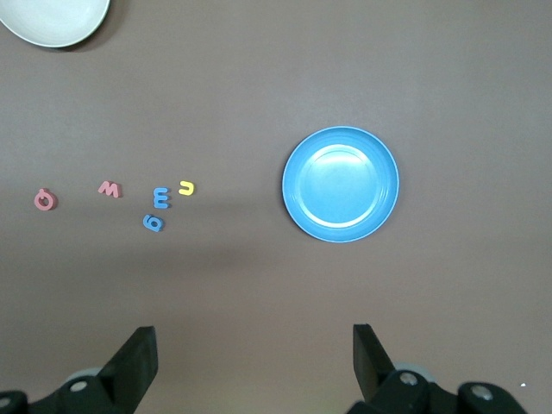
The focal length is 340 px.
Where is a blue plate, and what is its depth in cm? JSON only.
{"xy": [340, 183], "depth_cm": 57.9}
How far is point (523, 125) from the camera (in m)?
0.57
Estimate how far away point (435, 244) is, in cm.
60.1
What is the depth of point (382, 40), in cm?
54.8
